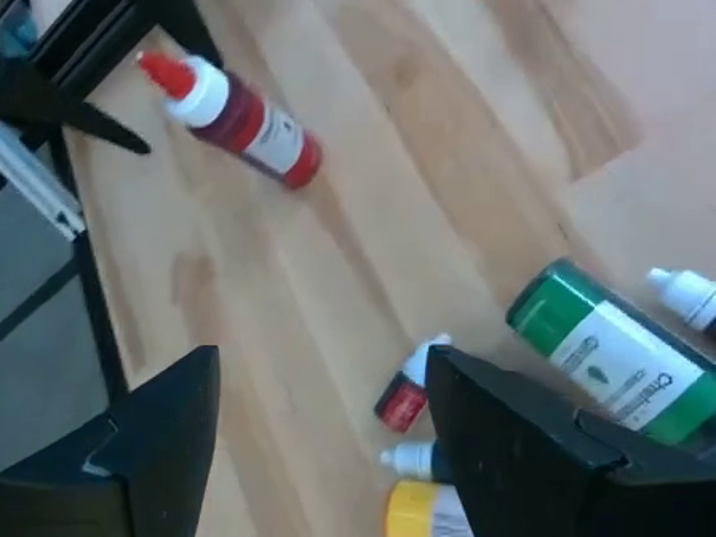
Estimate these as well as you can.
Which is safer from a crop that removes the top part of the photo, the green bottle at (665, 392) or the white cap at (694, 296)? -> the green bottle
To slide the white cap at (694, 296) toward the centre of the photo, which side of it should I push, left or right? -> right
